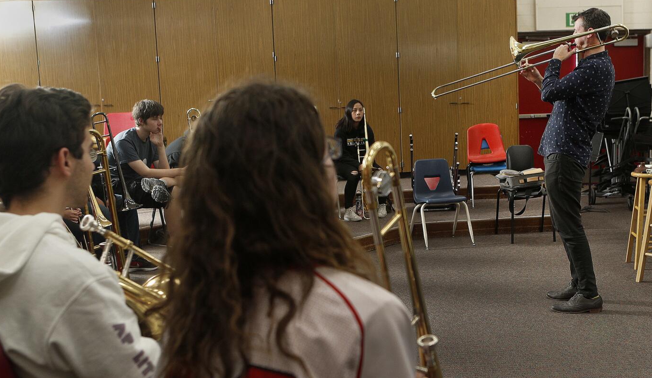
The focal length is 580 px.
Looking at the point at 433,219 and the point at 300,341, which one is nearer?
the point at 300,341

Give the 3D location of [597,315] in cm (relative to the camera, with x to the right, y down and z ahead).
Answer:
(147, 69, 316)

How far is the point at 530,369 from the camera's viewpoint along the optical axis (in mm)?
2563

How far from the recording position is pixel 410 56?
7.99m

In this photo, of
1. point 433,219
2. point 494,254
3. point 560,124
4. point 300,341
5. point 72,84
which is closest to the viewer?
point 300,341

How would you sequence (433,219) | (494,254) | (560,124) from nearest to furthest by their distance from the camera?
(560,124), (494,254), (433,219)

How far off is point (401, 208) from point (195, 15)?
23.4 ft

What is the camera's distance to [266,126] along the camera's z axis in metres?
0.71

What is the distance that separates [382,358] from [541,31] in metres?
8.95

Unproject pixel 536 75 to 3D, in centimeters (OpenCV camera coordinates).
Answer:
(116, -62, 319)

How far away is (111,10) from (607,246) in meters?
6.50

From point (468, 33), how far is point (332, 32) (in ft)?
6.17

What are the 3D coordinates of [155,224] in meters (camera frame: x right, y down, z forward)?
(-1.63, 0.35, 5.59)

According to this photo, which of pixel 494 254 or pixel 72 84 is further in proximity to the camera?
pixel 72 84

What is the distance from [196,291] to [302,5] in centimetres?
756

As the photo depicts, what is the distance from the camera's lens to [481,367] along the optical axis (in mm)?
2622

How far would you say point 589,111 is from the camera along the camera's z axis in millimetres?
2971

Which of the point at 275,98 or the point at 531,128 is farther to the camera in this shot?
the point at 531,128

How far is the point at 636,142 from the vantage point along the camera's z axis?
6.47 m

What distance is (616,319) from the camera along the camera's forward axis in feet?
10.2

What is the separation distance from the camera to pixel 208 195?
2.38 ft

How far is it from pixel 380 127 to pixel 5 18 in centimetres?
510

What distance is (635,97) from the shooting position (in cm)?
737
